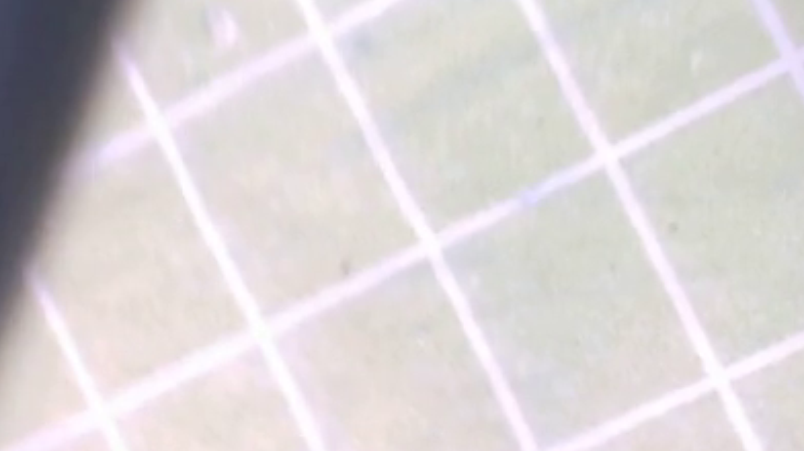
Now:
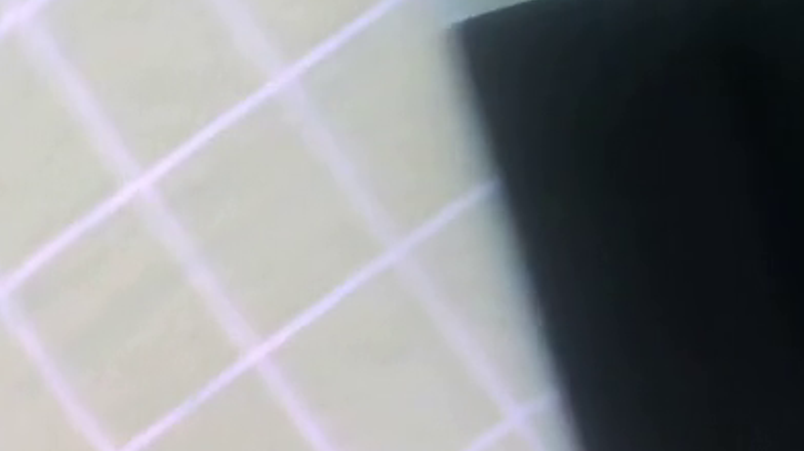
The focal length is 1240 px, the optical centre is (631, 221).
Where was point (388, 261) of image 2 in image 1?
[775, 72]
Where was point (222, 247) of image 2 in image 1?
[584, 24]
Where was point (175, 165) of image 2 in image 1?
out of view
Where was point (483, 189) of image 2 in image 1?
out of view
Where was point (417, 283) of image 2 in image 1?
out of view
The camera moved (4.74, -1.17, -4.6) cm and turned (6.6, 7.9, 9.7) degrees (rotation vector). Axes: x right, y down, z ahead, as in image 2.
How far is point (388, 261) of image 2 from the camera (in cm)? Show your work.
Match in image 1: (775, 72)
Lens distortion: small
With the camera's turn undone = (775, 72) rotated by (-6.6, -7.9, -9.7) degrees = (589, 208)
Parallax in x = 589 - 388 = 201 px
Pixels from centre = 589 - 631 = -42 px
Depth = (focal length · move right - pixels from centre · move ahead) / parallax = (1240 · 4.74 - (-42) · (-4.6)) / 201 = (5877.6 - 193.2) / 201 = 5684.4 / 201 = 28.3 cm
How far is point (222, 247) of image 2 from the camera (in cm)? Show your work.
Match in image 1: (584, 24)
Lens distortion: small
With the camera's turn undone = (584, 24) rotated by (-6.6, -7.9, -9.7) degrees = (392, 191)
Parallax in x = 392 - 222 = 170 px
Pixels from centre = 392 - 631 = -239 px
Depth = (focal length · move right - pixels from centre · move ahead) / parallax = (1240 · 4.74 - (-239) · (-4.6)) / 170 = (5877.6 - 1099.4) / 170 = 4778.2 / 170 = 28.1 cm
